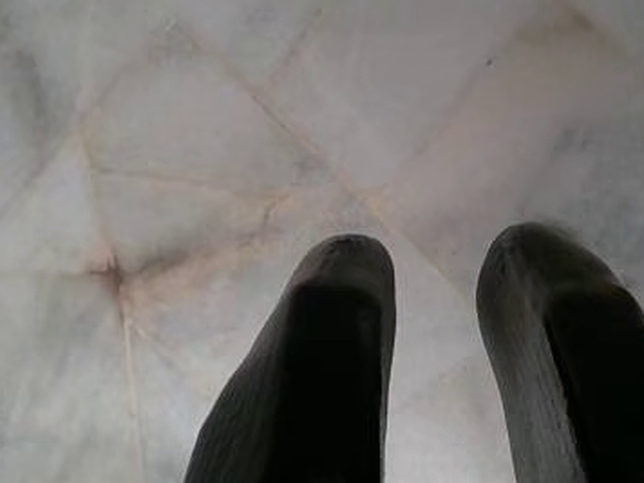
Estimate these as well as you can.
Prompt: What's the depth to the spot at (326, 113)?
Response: Approx. 0.661 m

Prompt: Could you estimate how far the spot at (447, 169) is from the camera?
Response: Approx. 0.644 m

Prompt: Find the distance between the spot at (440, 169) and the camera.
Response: Approx. 0.646 m

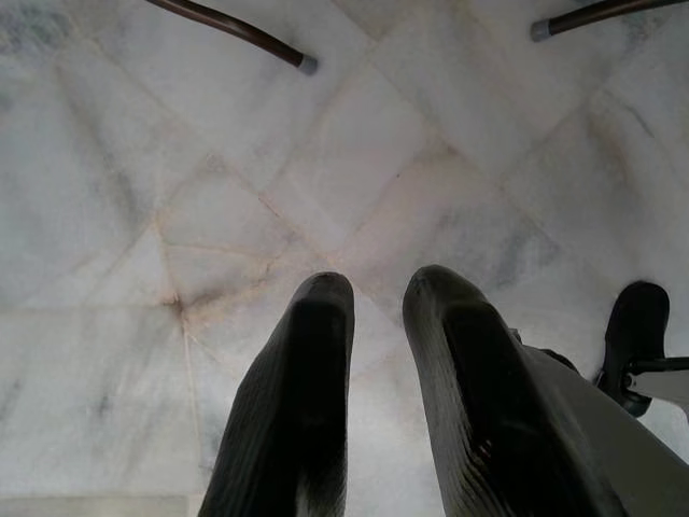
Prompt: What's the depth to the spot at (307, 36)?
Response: Approx. 0.655 m

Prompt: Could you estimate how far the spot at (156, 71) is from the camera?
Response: Approx. 0.684 m

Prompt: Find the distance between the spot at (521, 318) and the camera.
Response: Approx. 0.642 m

